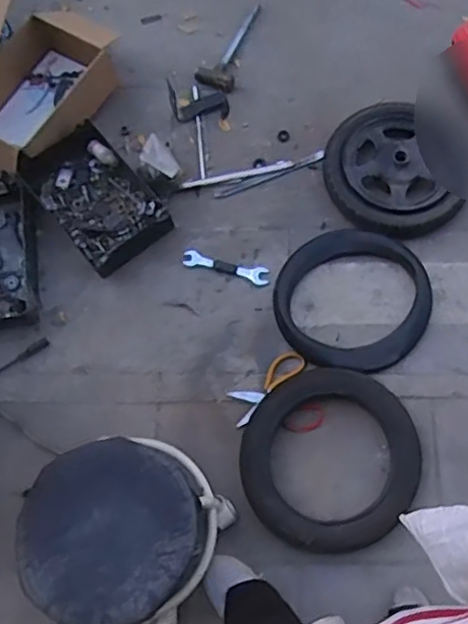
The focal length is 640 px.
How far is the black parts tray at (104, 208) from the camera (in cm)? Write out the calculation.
Edge pixels: (52, 145), (142, 252)
Physical span parallel to the image plane ~ 32.8 cm
Span in pixels = sqrt((142 - 52)**2 + (252 - 145)**2) = 140 px
Depth = focal length * physical span / span in pixels = 640 * 32.8 / 140 = 149.9 cm
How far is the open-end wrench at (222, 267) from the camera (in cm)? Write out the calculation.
Edge pixels: (183, 257), (268, 278)
Physical span parallel to the image plane ~ 20.5 cm
Span in pixels = sqrt((268 - 183)**2 + (278 - 257)**2) = 88 px
Depth = focal length * physical span / span in pixels = 640 * 20.5 / 88 = 149.1 cm
